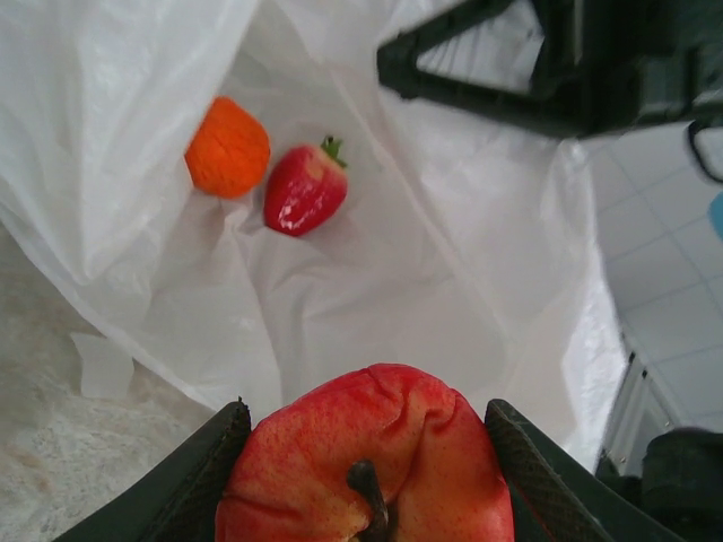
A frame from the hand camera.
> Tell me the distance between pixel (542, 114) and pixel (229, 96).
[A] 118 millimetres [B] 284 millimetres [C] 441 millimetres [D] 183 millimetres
B
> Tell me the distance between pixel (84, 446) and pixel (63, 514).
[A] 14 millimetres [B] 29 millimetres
B
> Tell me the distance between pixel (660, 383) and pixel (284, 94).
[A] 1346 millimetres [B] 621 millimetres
B
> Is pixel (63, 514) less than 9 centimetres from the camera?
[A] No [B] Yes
A
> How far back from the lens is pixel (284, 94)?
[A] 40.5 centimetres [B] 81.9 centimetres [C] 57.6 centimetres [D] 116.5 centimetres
A
